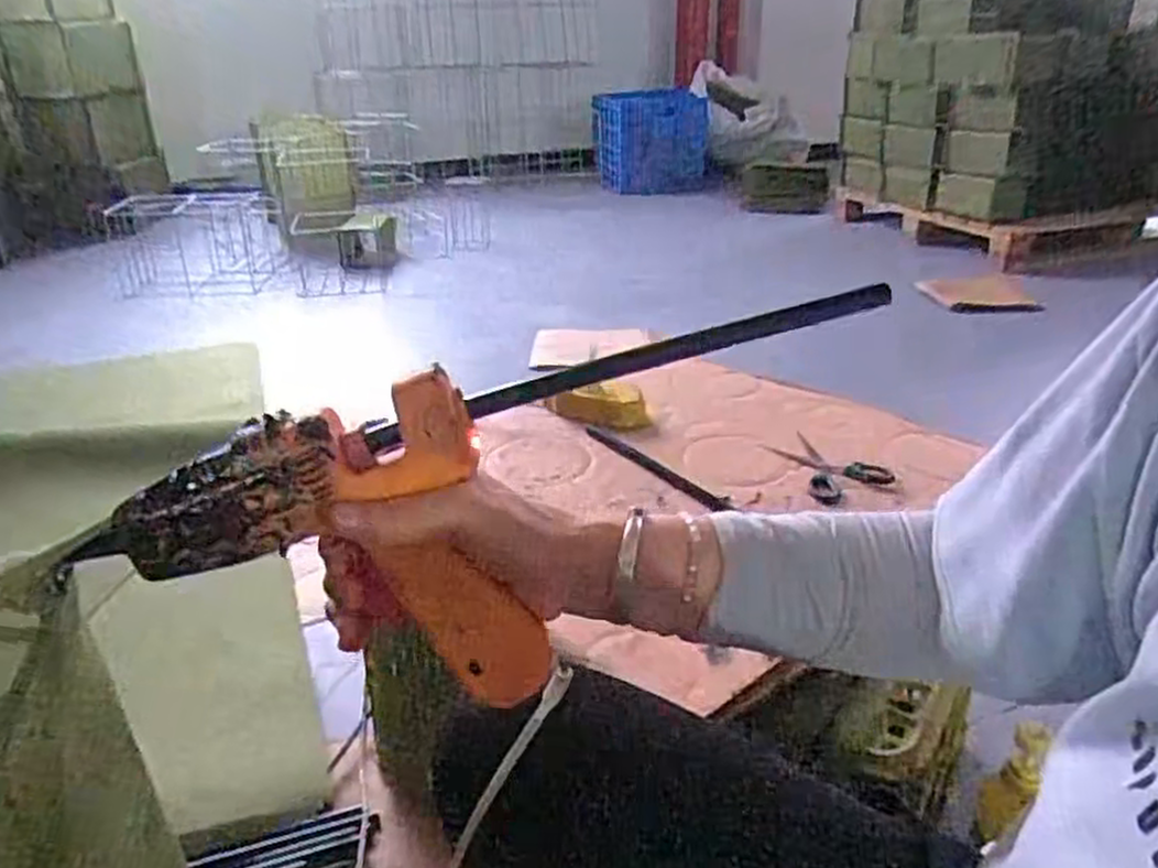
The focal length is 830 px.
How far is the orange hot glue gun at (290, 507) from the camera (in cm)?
38.3
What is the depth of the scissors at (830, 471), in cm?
91.8
